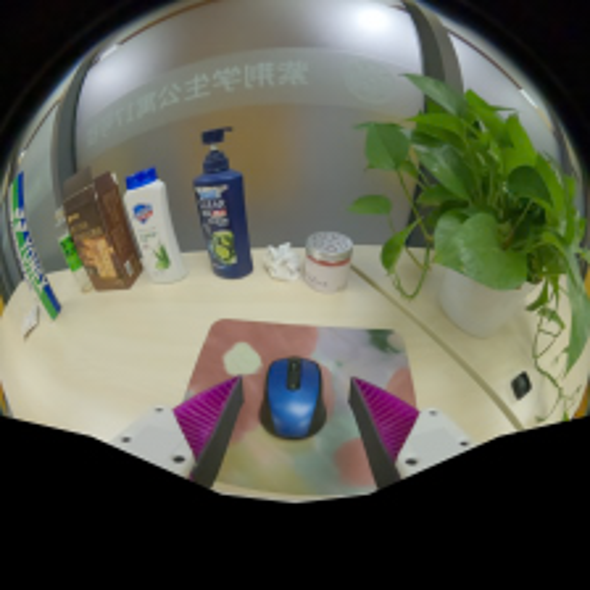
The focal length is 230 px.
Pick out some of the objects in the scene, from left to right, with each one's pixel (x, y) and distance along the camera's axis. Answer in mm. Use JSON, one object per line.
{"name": "white bottle", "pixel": [146, 201], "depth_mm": 268}
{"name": "dark blue pump bottle", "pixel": [219, 196], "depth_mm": 278}
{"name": "crumpled white tissue", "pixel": [283, 262], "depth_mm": 367}
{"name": "blue computer mouse", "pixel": [293, 406], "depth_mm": 184}
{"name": "round tin can", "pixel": [327, 256], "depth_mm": 312}
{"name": "colorful mouse pad", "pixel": [335, 462], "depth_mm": 170}

